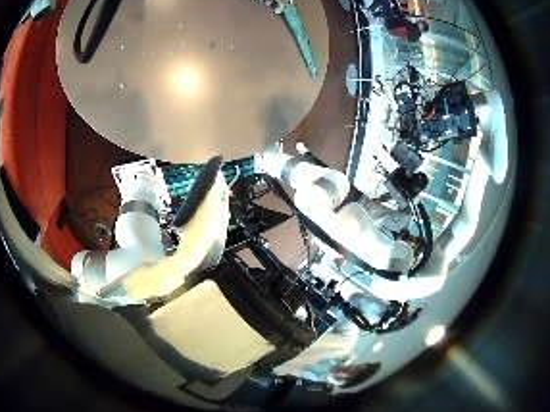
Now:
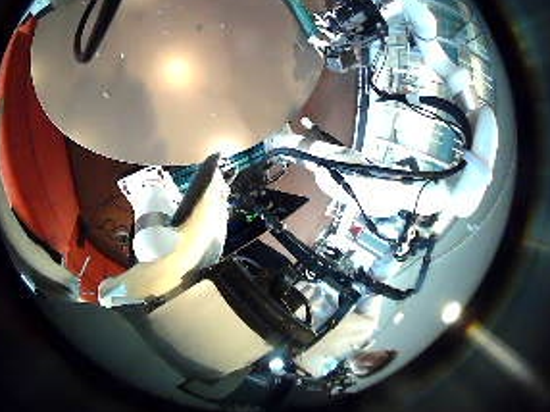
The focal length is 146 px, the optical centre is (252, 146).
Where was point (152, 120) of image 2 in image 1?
[157, 117]
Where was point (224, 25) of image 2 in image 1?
[232, 47]
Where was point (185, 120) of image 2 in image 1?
[185, 123]
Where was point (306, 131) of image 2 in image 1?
[298, 155]
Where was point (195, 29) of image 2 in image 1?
[206, 47]
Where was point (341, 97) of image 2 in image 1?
[338, 126]
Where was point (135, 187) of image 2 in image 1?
[127, 177]
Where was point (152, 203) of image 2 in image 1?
[140, 195]
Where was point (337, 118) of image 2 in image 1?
[332, 147]
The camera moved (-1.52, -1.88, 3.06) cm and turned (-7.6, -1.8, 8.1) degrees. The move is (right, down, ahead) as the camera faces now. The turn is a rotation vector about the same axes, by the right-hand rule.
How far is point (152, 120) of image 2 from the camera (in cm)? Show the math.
In image 1: (157, 117)
Lens distortion: too large to triangulate
Estimated depth: about 24.3 cm
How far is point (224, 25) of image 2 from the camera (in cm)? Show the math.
In image 1: (232, 47)
Lens distortion: too large to triangulate
Estimated depth: about 25.3 cm
